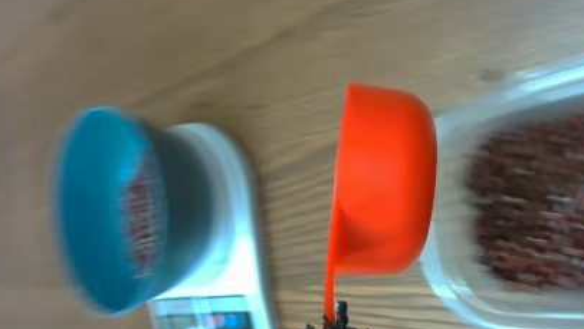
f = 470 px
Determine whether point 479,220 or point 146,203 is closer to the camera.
point 479,220
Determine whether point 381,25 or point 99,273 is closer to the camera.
point 381,25
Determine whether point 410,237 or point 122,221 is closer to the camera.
point 410,237
